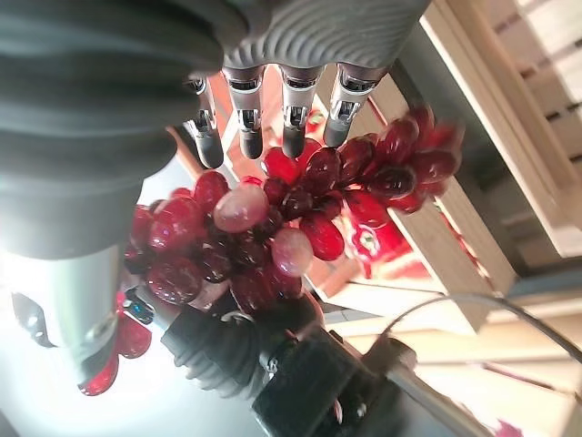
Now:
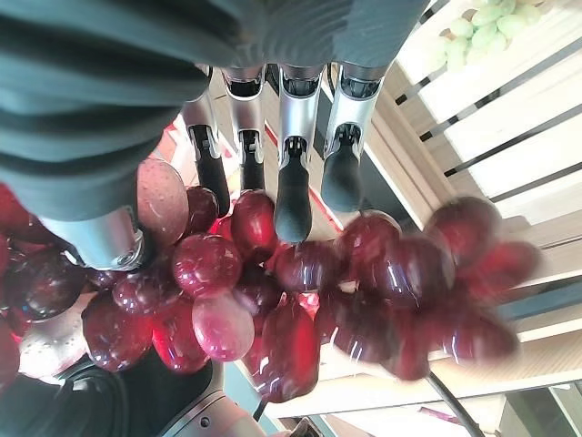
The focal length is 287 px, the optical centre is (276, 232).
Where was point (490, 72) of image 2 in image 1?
out of view
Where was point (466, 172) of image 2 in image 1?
[571, 116]
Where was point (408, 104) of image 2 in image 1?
[508, 33]
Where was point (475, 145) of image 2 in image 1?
out of view
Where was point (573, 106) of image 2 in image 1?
out of view
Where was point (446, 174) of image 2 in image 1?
[545, 118]
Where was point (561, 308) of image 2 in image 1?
out of view
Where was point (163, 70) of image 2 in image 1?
on the gripper
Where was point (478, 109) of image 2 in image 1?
out of view
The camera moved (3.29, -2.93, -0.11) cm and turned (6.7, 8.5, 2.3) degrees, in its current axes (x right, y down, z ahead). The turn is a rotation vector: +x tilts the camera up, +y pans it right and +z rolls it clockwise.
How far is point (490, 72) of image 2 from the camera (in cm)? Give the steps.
In image 1: out of view, so can't triangulate
Depth ≈ 38.8 cm
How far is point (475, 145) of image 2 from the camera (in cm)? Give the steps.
In image 1: out of view, so can't triangulate
Depth ≈ 44.3 cm
